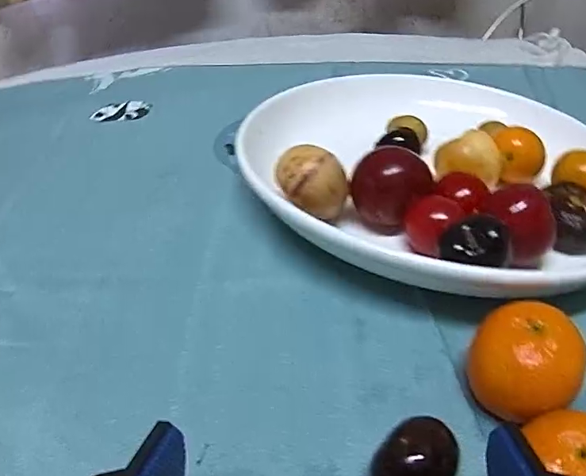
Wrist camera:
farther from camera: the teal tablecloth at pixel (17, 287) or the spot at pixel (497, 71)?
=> My answer is the spot at pixel (497, 71).
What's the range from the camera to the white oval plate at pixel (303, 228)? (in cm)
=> It's roughly 20.7 cm from the lens.
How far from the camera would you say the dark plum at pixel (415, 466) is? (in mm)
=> I'd estimate 125 mm.
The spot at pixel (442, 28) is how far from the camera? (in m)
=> It's about 1.052 m away.
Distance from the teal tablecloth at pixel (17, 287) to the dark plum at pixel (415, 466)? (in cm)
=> Around 20.7 cm.
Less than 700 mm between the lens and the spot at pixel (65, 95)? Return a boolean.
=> True
